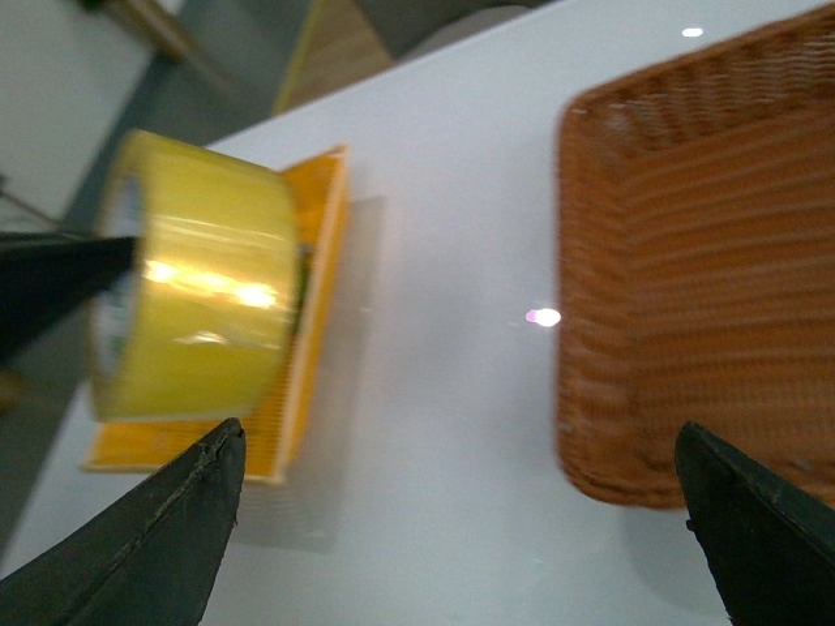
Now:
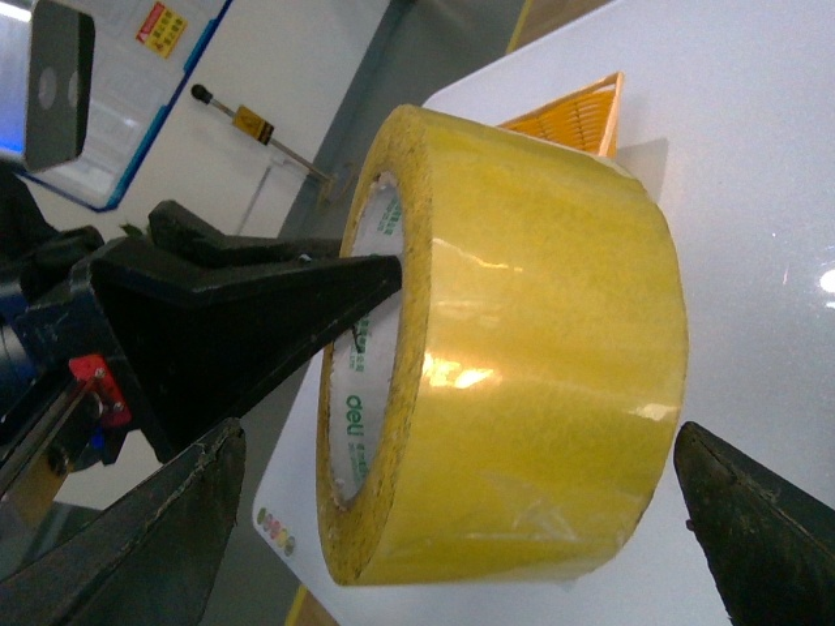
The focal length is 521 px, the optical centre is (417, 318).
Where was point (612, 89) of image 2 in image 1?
[341, 156]
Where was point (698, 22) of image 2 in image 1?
[402, 112]
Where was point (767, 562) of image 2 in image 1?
on the gripper
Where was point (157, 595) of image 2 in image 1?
on the gripper
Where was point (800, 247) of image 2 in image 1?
[469, 269]
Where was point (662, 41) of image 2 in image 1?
[379, 123]
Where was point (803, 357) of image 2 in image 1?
[474, 344]
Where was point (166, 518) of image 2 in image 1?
on the gripper
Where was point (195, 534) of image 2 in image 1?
on the gripper
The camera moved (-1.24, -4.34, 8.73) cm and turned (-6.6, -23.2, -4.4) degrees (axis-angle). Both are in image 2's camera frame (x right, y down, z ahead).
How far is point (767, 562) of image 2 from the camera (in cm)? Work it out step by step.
Match in image 1: it moves with the camera, so can't triangulate
Depth ~ 7.6 cm
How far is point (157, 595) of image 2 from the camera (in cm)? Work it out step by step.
Match in image 1: it moves with the camera, so can't triangulate
Depth ~ 7.2 cm
